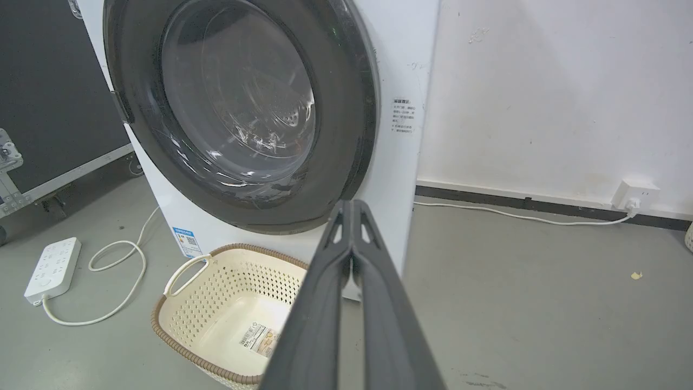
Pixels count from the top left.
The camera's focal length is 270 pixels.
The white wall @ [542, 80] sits 73.7cm from the camera.
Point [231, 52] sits 43.0cm from the camera.
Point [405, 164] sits 40.6cm from the camera.
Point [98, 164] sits 103.7cm from the camera.
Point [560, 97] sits 74.4cm from the camera.
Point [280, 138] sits 49.0cm from the camera.
